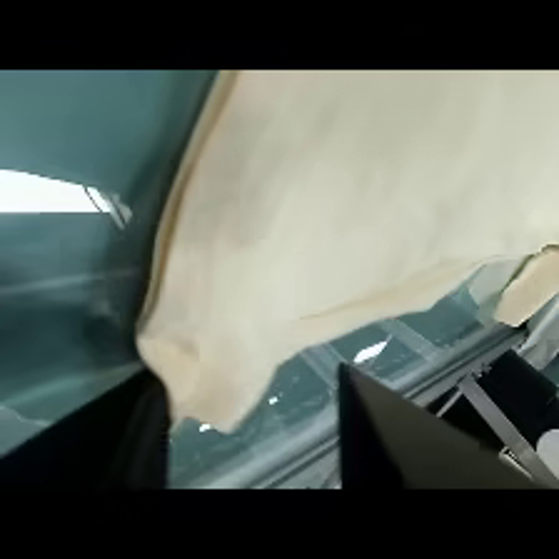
Q1. Work out how far point (502, 370) is from the camera's viewpoint. No need to be exact.
A1. about 27 inches

Q2. How far does point (527, 373) lie from the point of view of this shot? No need to be exact.
A2. about 27 inches

Q3. Work out how far point (527, 373) is from point (502, 370). No need to be exact.
A3. about 1 inch

